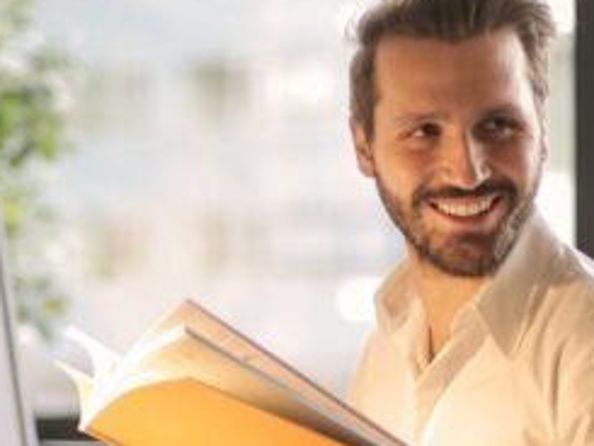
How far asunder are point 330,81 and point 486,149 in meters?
1.62

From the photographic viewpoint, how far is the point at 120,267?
3944 mm

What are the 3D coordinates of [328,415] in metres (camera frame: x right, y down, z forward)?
(0.03, 0.15, 1.79)

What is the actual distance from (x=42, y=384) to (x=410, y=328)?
153 cm

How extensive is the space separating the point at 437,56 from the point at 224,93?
1.71 m

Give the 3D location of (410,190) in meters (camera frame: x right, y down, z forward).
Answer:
(0.12, -0.03, 2.28)

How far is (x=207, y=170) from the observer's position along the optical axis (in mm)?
3942

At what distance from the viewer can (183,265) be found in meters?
3.92

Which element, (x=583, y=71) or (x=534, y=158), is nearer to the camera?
(x=534, y=158)

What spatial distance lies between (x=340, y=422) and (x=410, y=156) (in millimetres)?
533

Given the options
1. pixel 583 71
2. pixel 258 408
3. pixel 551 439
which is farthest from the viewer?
pixel 583 71

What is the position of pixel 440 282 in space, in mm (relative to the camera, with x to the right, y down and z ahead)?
(151, 63, 2367)

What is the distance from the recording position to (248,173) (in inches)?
154

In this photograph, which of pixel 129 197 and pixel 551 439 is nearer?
pixel 551 439

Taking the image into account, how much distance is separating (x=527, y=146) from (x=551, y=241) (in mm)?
100

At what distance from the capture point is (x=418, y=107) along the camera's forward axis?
2253 mm

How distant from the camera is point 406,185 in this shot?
228 centimetres

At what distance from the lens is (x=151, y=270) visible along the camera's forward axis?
12.9ft

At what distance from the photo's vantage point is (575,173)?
11.2 ft

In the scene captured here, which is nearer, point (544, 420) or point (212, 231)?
point (544, 420)

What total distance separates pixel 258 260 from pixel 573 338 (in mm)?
1823

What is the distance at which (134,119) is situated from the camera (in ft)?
13.1

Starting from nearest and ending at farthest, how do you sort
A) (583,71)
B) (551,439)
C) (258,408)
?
(258,408), (551,439), (583,71)
